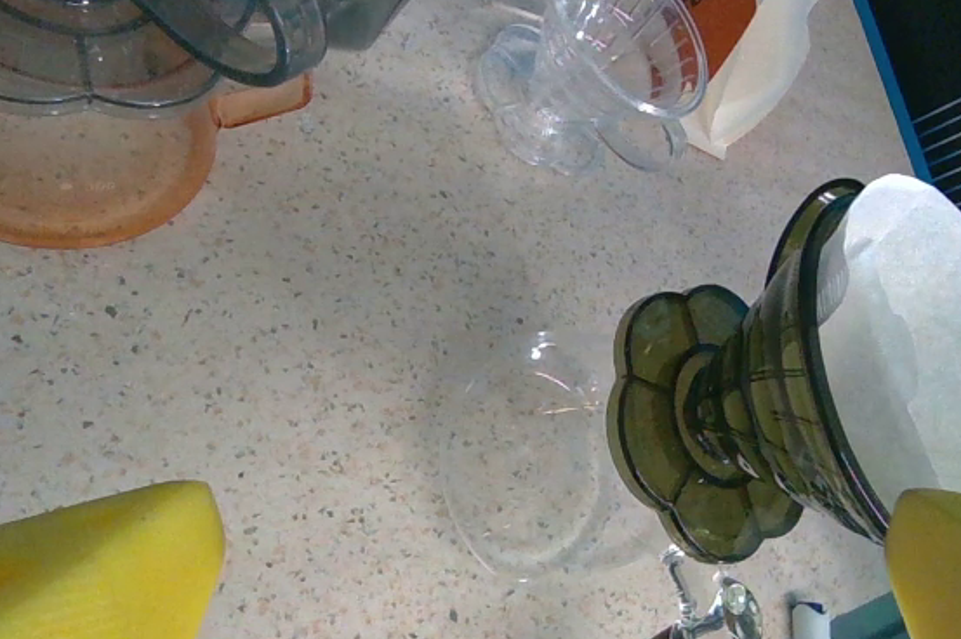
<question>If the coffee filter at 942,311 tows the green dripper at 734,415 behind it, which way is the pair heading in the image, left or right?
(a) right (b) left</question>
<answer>(a) right</answer>
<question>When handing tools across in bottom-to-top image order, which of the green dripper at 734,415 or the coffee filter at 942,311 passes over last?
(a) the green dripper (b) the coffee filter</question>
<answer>(b) the coffee filter</answer>
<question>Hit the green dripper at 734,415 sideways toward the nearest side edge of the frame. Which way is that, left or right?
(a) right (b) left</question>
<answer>(a) right</answer>
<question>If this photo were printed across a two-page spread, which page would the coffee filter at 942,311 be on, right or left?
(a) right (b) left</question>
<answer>(a) right</answer>
